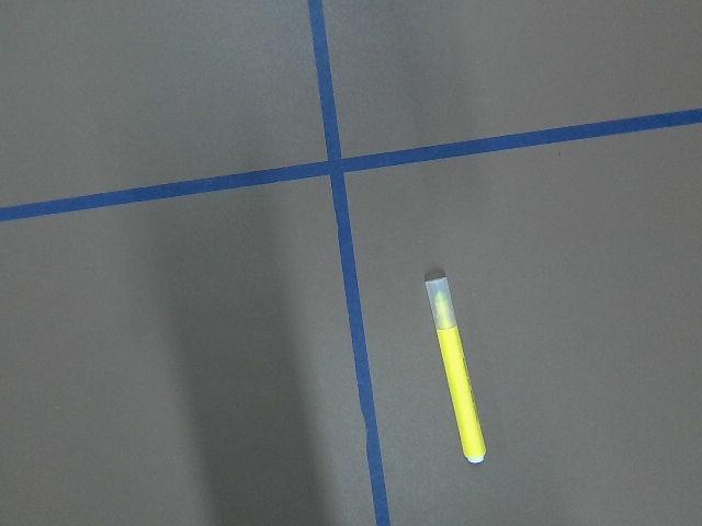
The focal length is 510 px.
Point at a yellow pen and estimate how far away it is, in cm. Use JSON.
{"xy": [437, 287], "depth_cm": 36.1}
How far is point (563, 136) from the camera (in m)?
0.36
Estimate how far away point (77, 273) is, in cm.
37.8
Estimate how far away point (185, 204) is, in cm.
37.3
